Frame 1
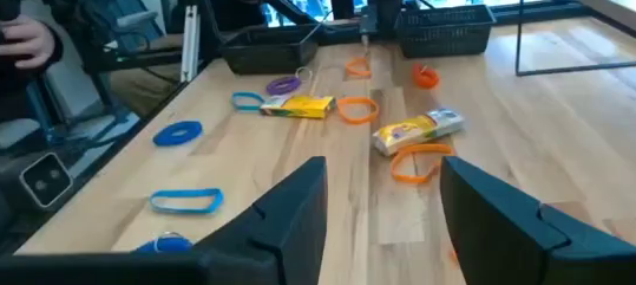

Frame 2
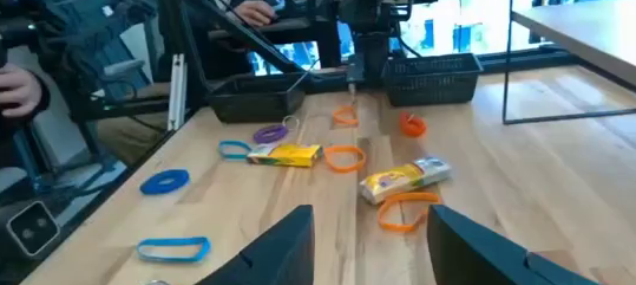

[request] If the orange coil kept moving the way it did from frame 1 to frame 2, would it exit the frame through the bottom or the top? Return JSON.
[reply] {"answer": "the bottom"}
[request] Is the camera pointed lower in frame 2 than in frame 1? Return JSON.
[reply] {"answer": "no"}
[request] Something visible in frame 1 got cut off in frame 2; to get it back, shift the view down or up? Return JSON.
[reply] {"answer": "down"}
